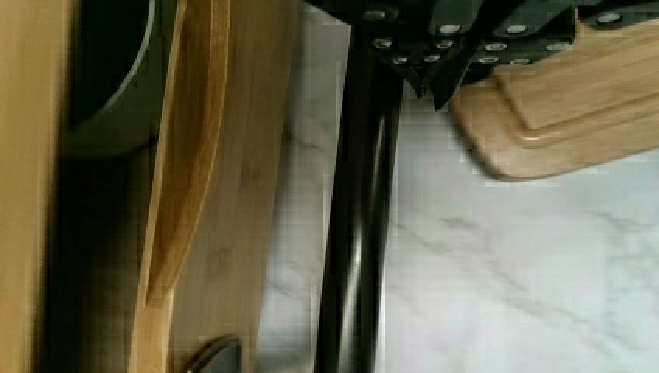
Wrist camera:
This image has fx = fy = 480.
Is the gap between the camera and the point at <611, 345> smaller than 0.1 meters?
No.
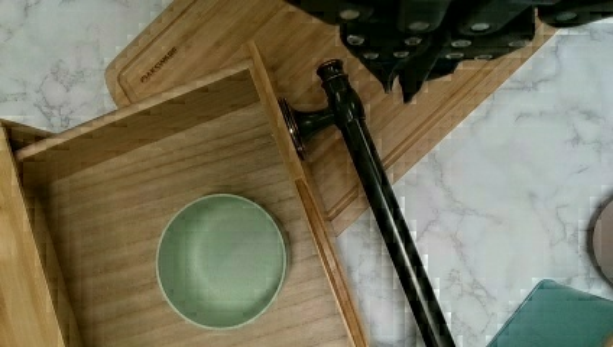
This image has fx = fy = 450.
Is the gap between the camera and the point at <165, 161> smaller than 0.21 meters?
No.
